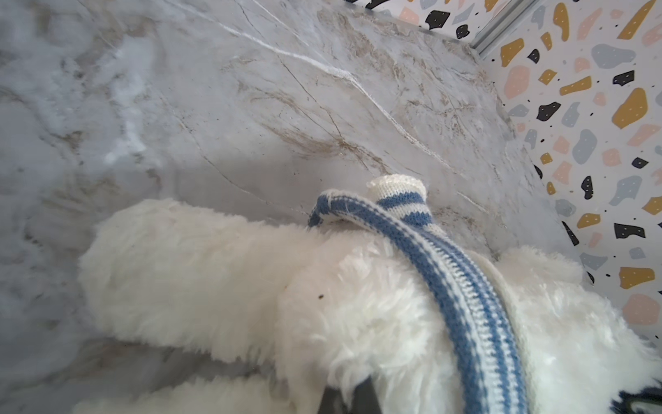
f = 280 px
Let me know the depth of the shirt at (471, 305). about 89 mm
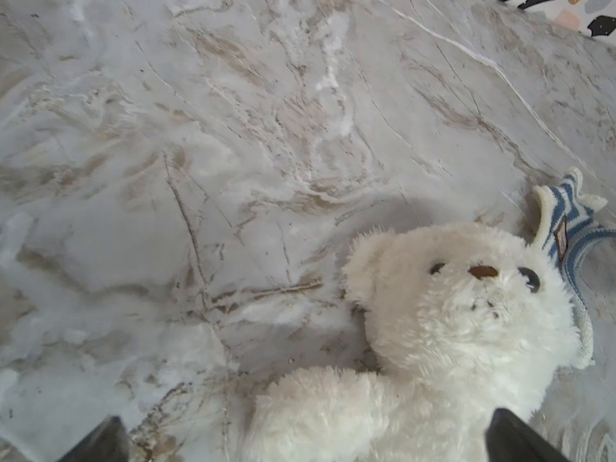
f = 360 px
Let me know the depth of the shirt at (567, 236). about 363 mm
